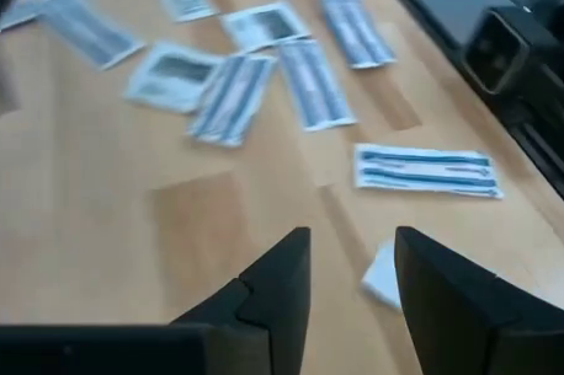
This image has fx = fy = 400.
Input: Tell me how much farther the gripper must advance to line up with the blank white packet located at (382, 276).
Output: about 77 mm
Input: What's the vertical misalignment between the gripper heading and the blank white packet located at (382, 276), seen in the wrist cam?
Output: down: 61 mm
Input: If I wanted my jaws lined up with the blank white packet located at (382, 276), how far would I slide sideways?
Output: right: 22 mm
